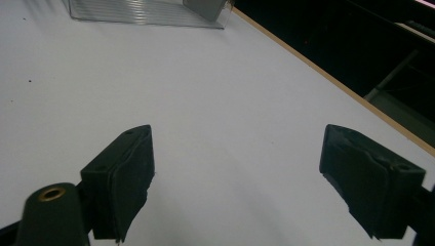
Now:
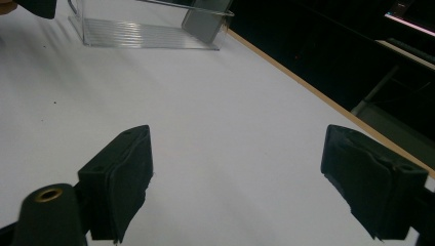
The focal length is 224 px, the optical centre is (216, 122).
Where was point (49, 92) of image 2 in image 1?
[26, 70]
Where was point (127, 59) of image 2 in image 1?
[120, 36]
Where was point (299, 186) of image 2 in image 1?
[308, 180]
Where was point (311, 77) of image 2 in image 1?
[321, 63]
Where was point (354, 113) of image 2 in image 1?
[367, 99]
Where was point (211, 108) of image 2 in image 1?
[212, 91]
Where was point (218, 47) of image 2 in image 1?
[222, 26]
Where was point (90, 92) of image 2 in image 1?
[75, 71]
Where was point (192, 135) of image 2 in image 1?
[188, 121]
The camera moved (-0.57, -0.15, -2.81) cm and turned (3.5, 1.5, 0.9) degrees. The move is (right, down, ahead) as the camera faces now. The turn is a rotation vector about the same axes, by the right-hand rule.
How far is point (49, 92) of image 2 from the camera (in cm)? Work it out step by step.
Match in image 1: (26, 70)
Lens distortion: small
Without the rotation = (26, 70) rotated by (-3.5, -1.5, -0.9) degrees = (17, 86)
Disparity in x = 17 - 49 = -32 px
Pixels from centre = 17 - 216 = -199 px
Depth = (focal length * move right - pixels from centre * move ahead) / disparity = (224 * (-0.57) - (-199) * (-2.81)) / (-32) = (-127.68 - 559.19) / (-32) = -686.87 / (-32) = 21.5 cm
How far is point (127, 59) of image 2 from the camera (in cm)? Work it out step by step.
Match in image 1: (120, 36)
Lens distortion: small
Without the rotation = (120, 36) rotated by (-3.5, -1.5, -0.9) degrees = (114, 52)
Disparity in x = 114 - 127 = -13 px
Pixels from centre = 114 - 216 = -102 px
Depth = (focal length * move right - pixels from centre * move ahead) / disparity = (224 * (-0.57) - (-102) * (-2.81)) / (-13) = (-127.68 - 286.62) / (-13) = -414.3 / (-13) = 31.9 cm
